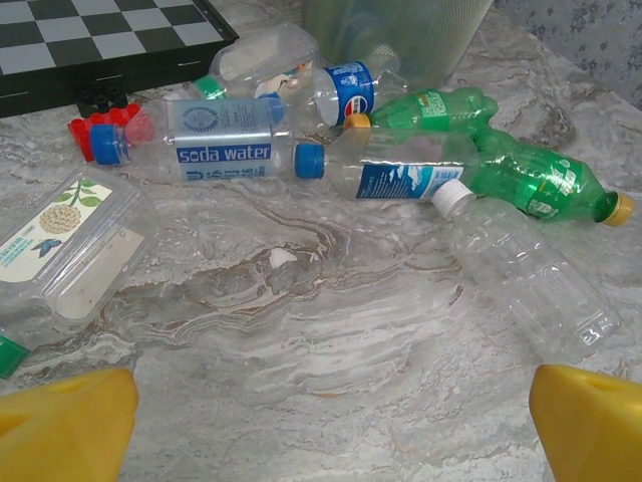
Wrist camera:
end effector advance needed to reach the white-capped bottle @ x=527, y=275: 18.0 cm
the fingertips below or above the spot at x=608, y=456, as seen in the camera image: above
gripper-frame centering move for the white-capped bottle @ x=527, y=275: 14.4 cm right; 7.4 cm down
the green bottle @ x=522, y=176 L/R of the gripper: right
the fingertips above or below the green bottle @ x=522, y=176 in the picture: below
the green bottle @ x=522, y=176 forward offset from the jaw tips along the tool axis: 28.0 cm
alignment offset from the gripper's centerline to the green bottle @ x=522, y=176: 17.4 cm right; 2.8 cm down
